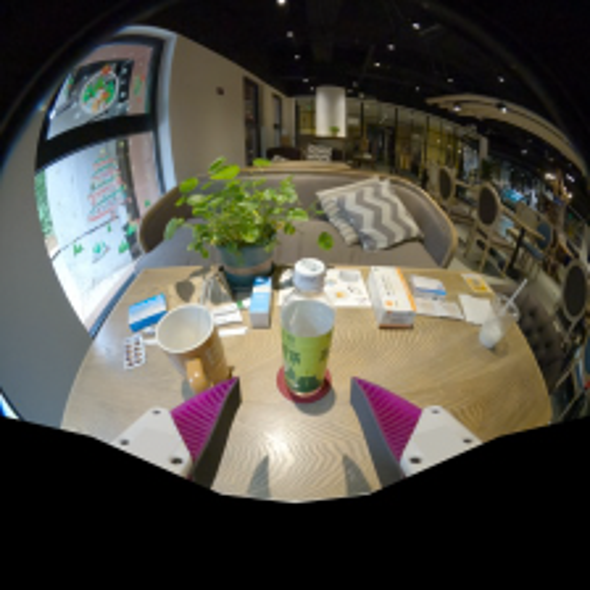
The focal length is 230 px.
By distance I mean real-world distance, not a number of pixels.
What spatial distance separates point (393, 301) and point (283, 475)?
1.224 feet

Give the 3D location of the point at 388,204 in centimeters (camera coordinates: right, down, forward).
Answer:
(52.5, -51.2, 117.0)

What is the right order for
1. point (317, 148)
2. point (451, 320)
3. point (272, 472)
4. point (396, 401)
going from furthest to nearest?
1. point (317, 148)
2. point (451, 320)
3. point (272, 472)
4. point (396, 401)

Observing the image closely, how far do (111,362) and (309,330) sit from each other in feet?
1.457

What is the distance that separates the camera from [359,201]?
1187 mm

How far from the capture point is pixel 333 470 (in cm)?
24.1

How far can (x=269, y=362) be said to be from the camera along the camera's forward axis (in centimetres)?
39.0

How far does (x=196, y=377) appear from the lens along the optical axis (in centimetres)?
24.3

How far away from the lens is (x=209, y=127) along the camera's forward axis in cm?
176.1

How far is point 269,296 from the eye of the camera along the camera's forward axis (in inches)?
18.41

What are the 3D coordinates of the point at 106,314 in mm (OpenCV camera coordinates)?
(-1054, 117, 939)

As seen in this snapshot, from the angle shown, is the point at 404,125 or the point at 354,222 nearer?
the point at 354,222

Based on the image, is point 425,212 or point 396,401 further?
point 425,212

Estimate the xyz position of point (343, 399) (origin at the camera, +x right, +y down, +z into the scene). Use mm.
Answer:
(75, 167, 333)

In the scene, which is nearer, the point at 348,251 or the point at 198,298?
the point at 198,298

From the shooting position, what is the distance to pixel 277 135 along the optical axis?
4337 mm

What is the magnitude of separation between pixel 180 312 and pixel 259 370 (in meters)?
0.164

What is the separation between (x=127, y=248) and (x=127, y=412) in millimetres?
1315

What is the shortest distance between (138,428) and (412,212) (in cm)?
149.9

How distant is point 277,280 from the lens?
57.3cm

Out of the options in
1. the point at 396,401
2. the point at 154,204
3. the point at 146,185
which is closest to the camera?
the point at 396,401

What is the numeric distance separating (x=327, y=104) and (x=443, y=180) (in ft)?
10.155

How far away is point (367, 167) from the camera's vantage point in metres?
4.737
